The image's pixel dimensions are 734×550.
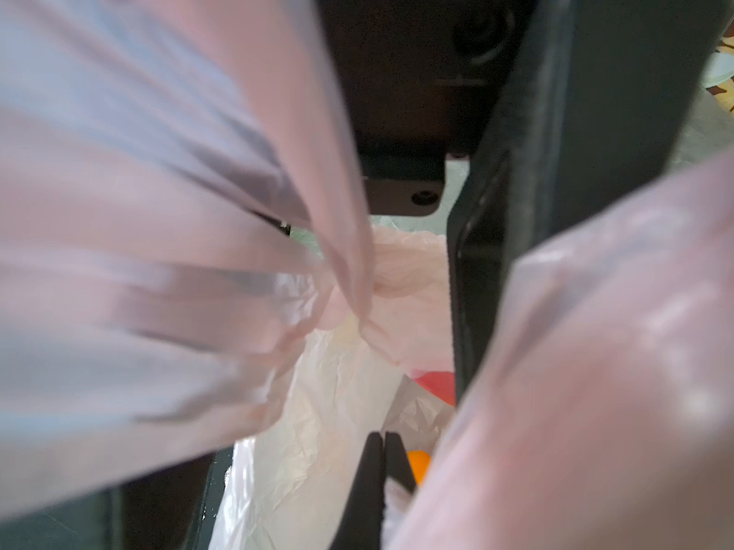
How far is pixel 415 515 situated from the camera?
2.40 inches

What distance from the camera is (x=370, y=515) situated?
6.4 centimetres

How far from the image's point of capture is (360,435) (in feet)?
1.04

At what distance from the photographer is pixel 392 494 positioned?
69 millimetres

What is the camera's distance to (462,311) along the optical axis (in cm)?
7.2

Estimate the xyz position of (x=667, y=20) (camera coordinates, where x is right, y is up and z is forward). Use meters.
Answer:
(0.036, 0.028, 0.035)

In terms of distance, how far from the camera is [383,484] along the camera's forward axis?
72 millimetres

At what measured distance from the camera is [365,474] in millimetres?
75

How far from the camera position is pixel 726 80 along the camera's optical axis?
491mm

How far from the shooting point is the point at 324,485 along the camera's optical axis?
0.970ft
